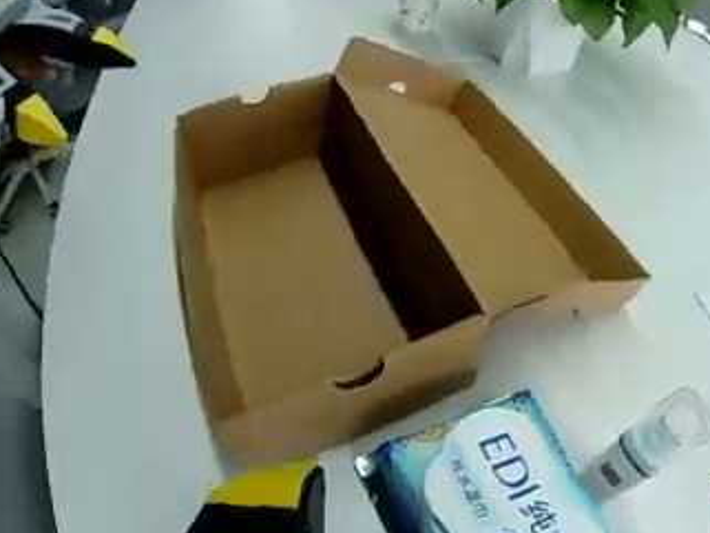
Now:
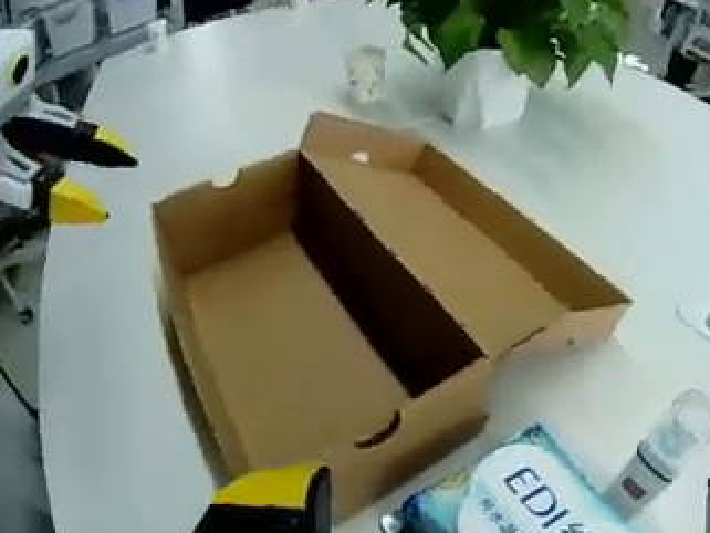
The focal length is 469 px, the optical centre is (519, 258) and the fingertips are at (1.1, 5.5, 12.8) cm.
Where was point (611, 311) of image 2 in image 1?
[626, 285]
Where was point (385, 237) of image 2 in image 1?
[404, 175]
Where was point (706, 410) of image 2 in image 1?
[696, 413]
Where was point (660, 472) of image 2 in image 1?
[639, 465]
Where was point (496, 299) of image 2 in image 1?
[509, 255]
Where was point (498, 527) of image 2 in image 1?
[464, 491]
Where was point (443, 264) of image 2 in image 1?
[461, 210]
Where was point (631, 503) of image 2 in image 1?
[607, 487]
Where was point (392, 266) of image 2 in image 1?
[407, 205]
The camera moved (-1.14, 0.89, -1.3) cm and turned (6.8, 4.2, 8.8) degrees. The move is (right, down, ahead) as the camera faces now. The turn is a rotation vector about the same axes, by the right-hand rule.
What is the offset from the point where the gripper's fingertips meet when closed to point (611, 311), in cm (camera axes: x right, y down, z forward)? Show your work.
Match in image 1: (626, 285)
Lens distortion: small
Corrected for the turn = (626, 285) rotated by (-6.8, -4.2, -8.8) degrees = (599, 326)
Shift in y = 326 - 311 = 15 px
Pixels from centre = 326 - 258 = 68 px
Depth = (focal length * move down - pixels from centre * move ahead) / shift = (469 * 0.89 - 68 * (-1.3)) / 15 = (417.41 - (-88.4)) / 15 = 505.81 / 15 = 33.7 cm
Right of the camera = (x - centre x) * depth / focal length = (611 - 519) * 33.7 / 469 = 6.6 cm
Down from the camera = (y - centre y) * depth / focal length = (311 - 258) * 33.7 / 469 = 3.8 cm
From the fingertips = (right, down, depth) - fingertips = (6.6, 3.8, 33.7) - (1.1, 5.5, 12.8) = (5.5, -1.7, 20.9) cm
Is that point where the fingertips would close? no
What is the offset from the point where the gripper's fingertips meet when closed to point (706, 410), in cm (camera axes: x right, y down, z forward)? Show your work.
Match in image 1: (696, 413)
Lens distortion: too large to triangulate
Depth by eye ~ 20.9 cm
Right of the camera ~ 9.2 cm
Down from the camera ~ 7.5 cm
From the fingertips = (right, down, depth) - fingertips = (9.2, 7.5, 20.9) - (1.1, 5.5, 12.8) = (8.1, 2.0, 8.1) cm
Is that point where the fingertips would close? no
